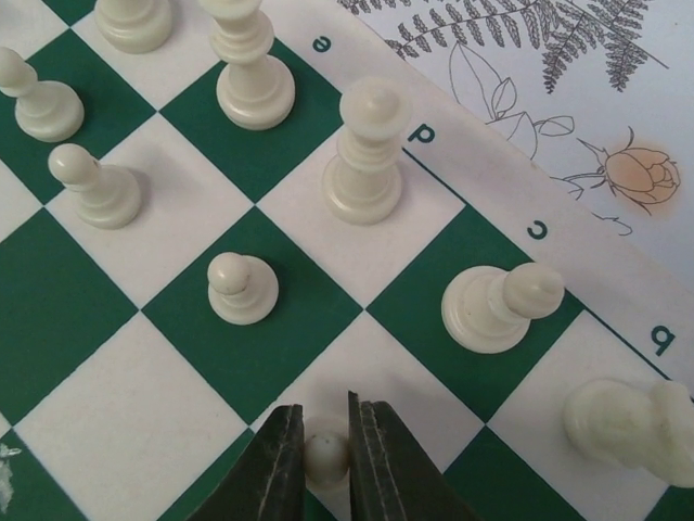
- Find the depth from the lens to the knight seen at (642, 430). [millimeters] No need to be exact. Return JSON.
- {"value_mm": 86}
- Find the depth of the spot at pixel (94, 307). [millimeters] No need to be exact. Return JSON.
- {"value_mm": 106}
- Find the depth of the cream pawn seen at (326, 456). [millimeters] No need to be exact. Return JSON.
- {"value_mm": 94}
